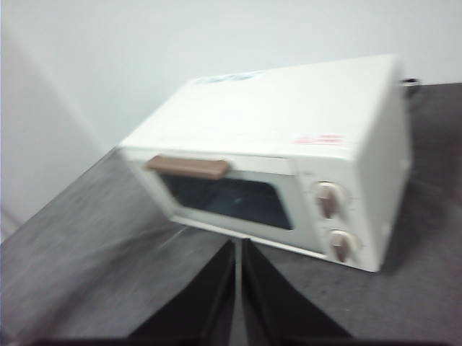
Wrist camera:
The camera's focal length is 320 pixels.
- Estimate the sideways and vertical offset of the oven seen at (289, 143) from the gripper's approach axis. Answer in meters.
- Right 0.054 m, then down 0.022 m
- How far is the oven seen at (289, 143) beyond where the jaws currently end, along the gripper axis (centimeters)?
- ~21.9 cm
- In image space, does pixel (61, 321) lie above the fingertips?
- No
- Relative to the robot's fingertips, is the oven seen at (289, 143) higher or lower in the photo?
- Higher
